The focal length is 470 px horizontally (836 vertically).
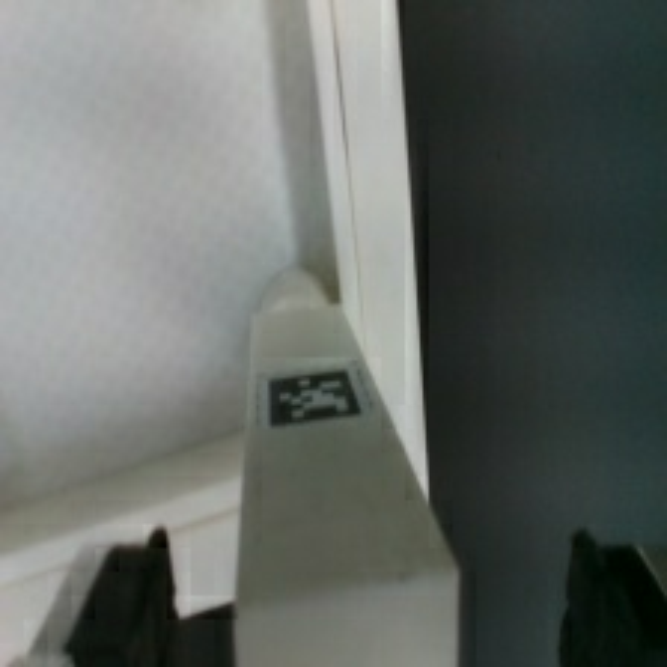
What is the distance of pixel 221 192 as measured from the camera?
188mm

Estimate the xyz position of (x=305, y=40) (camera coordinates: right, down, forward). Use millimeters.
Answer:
(-13, -63, 182)

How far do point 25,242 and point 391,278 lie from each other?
0.467 ft

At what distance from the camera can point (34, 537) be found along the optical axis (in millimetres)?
182

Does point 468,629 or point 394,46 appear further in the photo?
point 468,629

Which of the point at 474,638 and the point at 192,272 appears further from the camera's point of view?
the point at 474,638

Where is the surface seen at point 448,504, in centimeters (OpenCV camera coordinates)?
(5.1, 4.6, 22.0)

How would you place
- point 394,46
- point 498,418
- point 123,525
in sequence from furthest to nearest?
1. point 498,418
2. point 123,525
3. point 394,46

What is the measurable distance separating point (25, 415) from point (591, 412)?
0.248 metres

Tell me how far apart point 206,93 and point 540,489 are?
7.04 inches

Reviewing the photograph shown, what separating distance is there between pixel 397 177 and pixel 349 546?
0.108 meters

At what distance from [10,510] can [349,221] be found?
0.159 meters

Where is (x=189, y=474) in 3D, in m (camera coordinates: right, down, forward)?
(-0.060, 0.033, 0.190)

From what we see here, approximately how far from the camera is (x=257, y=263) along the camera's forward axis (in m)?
0.194

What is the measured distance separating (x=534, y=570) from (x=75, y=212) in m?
0.223

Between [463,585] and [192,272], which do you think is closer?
[192,272]

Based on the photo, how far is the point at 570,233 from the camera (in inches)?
8.05

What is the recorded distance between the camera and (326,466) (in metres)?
0.091

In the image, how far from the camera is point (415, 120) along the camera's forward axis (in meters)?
0.191

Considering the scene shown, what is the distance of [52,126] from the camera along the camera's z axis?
17.8 cm

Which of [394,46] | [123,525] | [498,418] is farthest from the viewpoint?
[498,418]

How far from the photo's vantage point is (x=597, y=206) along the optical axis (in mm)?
204

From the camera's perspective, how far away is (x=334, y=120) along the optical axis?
0.532 feet
